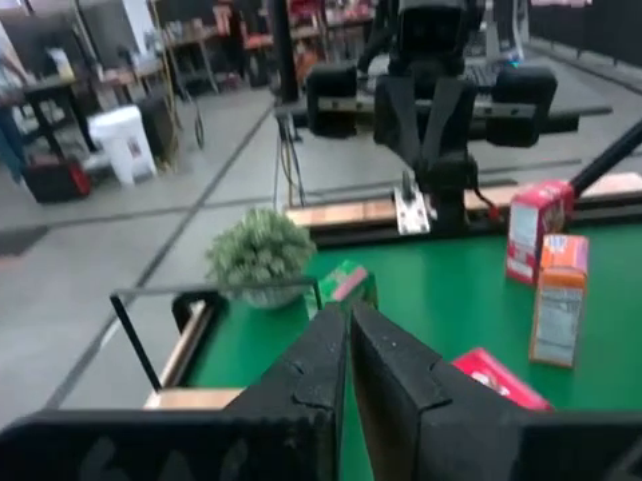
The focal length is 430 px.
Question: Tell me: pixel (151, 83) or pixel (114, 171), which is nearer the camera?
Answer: Pixel (114, 171) is closer.

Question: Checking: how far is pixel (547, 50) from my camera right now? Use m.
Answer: It's roughly 5.24 m from the lens.

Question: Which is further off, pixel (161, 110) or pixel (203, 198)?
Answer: Probably pixel (161, 110).

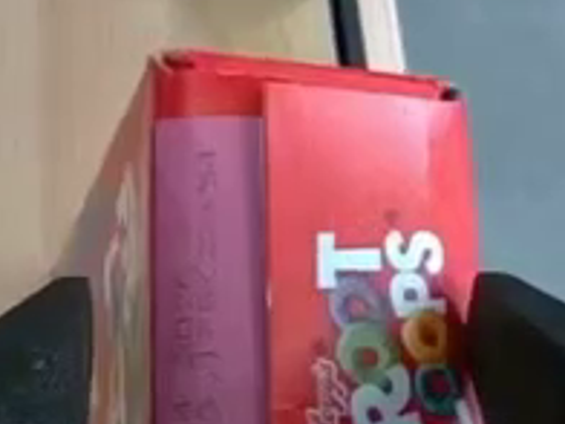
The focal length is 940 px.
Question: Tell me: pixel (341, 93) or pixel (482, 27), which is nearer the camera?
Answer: Pixel (341, 93) is closer.

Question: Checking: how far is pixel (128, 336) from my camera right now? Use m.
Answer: It's roughly 0.11 m from the lens.

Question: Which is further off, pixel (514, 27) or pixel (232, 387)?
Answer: Probably pixel (514, 27).

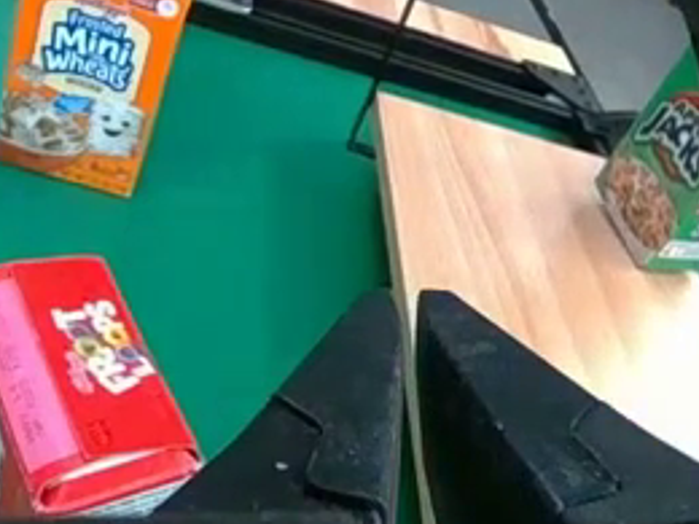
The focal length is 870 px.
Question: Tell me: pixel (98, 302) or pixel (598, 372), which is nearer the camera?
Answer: Pixel (98, 302) is closer.

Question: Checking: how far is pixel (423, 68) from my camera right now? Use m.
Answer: It's roughly 0.67 m from the lens.

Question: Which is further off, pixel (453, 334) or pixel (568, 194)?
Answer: Probably pixel (568, 194).

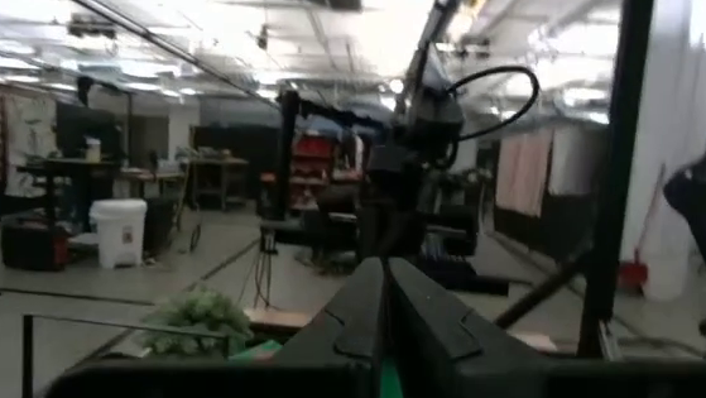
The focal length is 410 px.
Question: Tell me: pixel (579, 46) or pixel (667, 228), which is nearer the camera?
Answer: Pixel (667, 228) is closer.

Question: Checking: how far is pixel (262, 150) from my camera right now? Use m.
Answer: It's roughly 5.58 m from the lens.

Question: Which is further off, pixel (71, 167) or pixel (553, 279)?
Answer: Probably pixel (71, 167).

